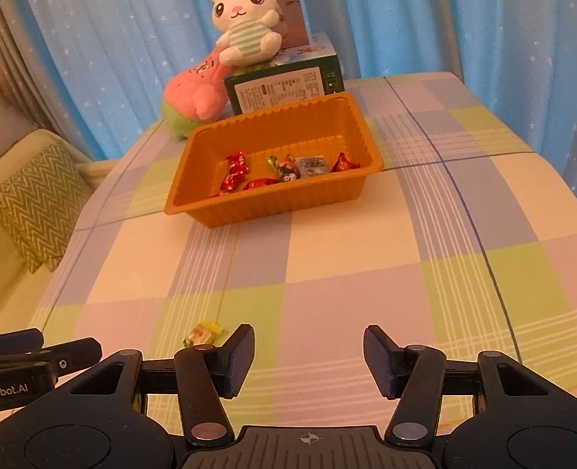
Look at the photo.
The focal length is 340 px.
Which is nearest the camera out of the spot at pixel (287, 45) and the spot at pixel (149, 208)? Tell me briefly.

Going with the spot at pixel (149, 208).

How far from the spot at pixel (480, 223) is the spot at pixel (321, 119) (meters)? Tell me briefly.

It comes to 0.294m.

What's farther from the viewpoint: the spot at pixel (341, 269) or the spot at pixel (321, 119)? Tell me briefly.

The spot at pixel (321, 119), I'd say.

